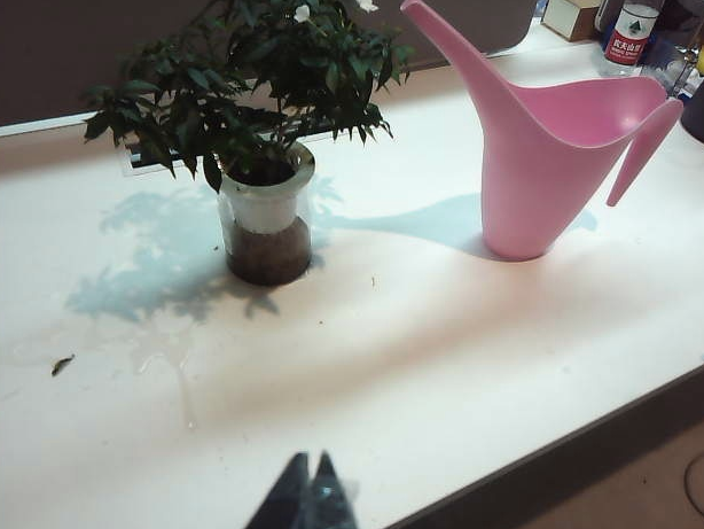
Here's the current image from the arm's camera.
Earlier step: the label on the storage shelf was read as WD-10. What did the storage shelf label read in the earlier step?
WD-10
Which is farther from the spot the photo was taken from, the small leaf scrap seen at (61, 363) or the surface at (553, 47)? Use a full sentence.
Comparing how far the small leaf scrap seen at (61, 363) and the surface at (553, 47) are from the camera, the farther is the surface at (553, 47).
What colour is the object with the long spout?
Pink
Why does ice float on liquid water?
Ice floats because it is less dense than liquid water.
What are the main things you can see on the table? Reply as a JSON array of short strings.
["potted plant", "watering can", "plastic bottle", "fallen leaf"]
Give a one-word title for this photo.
Gardening
